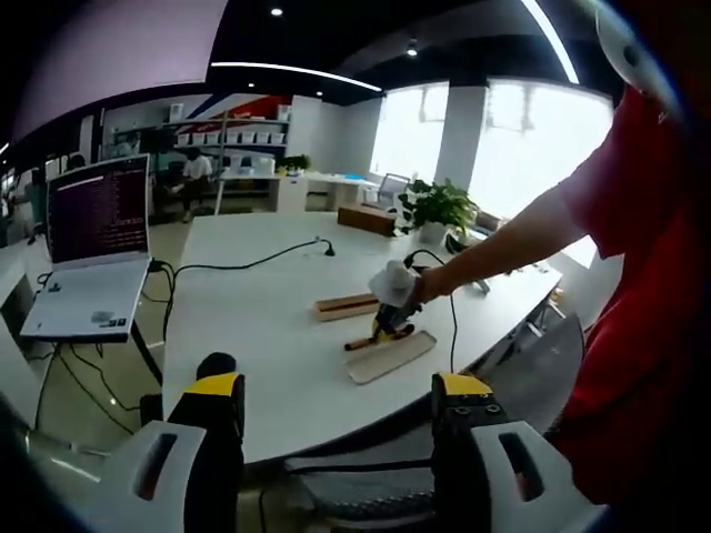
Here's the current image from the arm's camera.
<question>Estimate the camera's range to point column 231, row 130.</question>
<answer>421.6 centimeters</answer>
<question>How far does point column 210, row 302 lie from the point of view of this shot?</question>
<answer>51.2 centimeters</answer>
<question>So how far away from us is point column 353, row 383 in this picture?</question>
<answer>39.0 centimeters</answer>
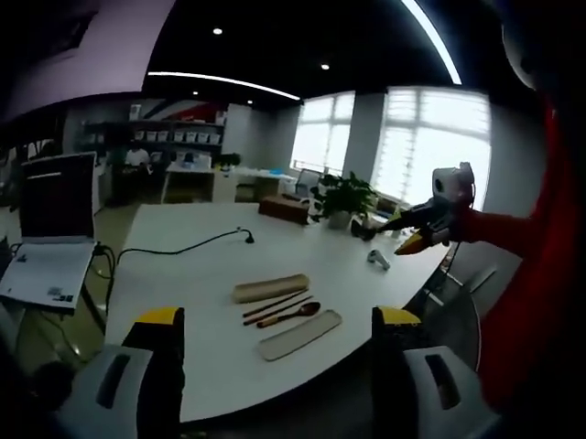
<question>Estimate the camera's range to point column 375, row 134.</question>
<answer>275.8 centimeters</answer>
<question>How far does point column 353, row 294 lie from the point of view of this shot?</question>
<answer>58.8 centimeters</answer>
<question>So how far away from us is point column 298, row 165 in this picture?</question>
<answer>458.5 centimeters</answer>
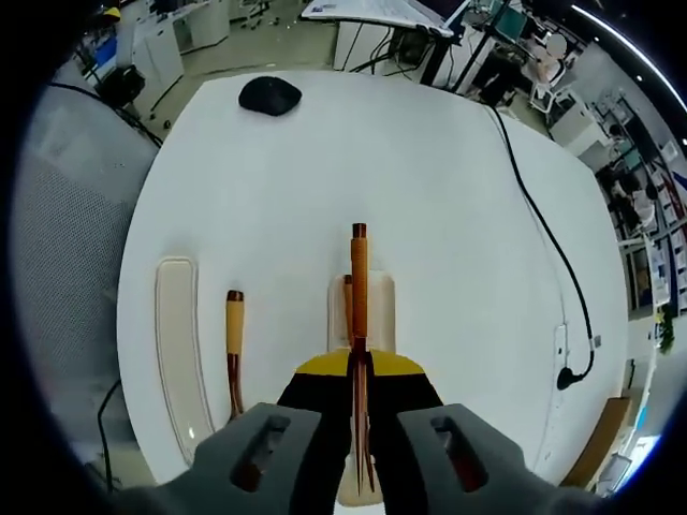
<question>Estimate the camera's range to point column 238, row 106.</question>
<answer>25.6 centimeters</answer>
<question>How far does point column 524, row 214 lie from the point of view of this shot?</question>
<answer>26.8 centimeters</answer>
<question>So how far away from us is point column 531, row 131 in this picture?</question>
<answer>37.7 centimeters</answer>
